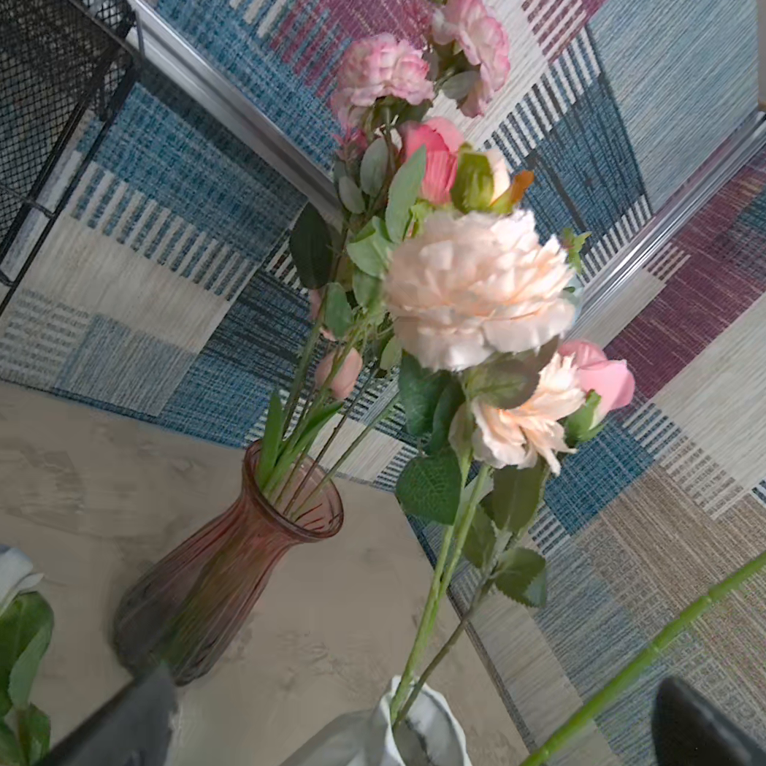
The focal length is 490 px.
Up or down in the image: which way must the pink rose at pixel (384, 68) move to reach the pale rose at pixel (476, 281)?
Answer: down
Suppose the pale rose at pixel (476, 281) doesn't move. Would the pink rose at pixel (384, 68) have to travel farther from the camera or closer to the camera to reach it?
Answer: closer
